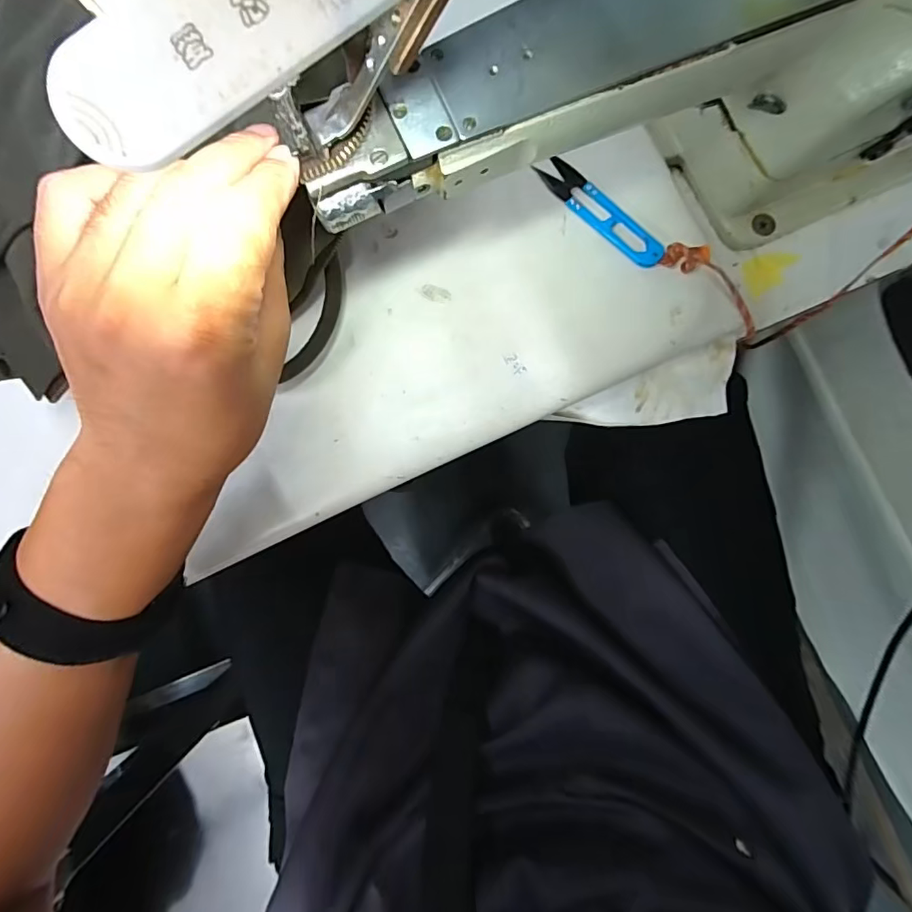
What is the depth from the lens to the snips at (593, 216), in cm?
33.4
